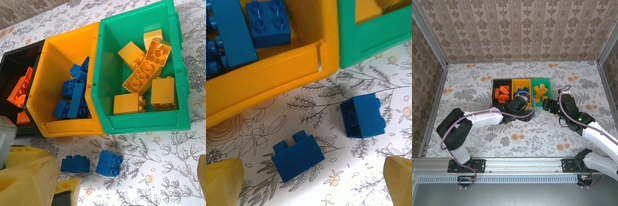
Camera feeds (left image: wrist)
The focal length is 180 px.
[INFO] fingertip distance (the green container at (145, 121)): 14.6 cm.
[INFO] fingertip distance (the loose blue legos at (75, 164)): 20.1 cm.
